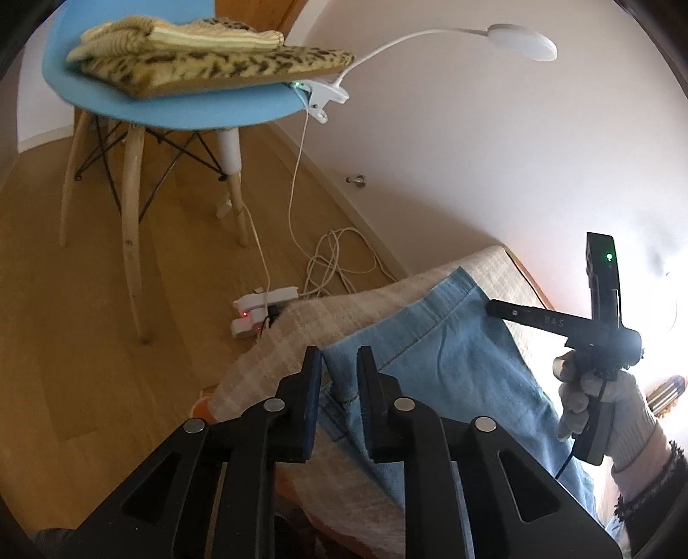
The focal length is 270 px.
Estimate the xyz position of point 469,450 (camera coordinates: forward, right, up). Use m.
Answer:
(0.060, 0.038, -0.048)

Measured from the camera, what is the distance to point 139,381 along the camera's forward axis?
1.085ft

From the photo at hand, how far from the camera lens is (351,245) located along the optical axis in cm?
79.8

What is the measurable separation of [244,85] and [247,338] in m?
0.415

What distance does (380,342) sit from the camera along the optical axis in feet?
0.544

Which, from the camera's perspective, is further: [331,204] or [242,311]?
[331,204]

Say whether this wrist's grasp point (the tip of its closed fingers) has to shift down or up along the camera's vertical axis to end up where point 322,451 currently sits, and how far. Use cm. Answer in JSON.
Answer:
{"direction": "down", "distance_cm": 5.7}

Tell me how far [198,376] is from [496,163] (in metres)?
0.788

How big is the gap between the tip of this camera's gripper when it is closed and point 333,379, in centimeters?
1.6

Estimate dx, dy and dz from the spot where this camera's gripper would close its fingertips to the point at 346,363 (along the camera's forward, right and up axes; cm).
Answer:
(0.9, 0.3, -0.7)

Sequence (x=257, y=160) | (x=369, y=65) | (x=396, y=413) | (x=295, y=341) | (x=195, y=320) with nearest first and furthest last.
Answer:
(x=396, y=413) < (x=295, y=341) < (x=195, y=320) < (x=369, y=65) < (x=257, y=160)

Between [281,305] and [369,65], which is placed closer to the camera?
[281,305]

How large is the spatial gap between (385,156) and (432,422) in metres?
0.808

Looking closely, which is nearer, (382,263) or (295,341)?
(295,341)

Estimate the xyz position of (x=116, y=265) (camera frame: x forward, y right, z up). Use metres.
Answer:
(0.414, -0.487, 0.047)

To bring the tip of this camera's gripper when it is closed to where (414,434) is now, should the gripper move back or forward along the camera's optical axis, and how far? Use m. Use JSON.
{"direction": "back", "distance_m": 0.068}

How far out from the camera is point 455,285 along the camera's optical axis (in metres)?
0.266

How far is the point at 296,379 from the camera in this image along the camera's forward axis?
92 mm

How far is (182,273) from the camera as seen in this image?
484 millimetres

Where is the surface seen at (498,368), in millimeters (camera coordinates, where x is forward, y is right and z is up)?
(208, 147, -77)

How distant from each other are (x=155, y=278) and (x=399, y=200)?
2.226 feet

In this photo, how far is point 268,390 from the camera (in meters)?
0.152

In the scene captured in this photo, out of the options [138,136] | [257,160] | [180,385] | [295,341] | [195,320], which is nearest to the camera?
[295,341]

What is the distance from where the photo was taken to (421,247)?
0.738 metres

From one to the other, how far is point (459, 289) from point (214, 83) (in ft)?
1.012

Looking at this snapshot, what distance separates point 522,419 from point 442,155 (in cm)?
65.2

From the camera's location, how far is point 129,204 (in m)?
0.232
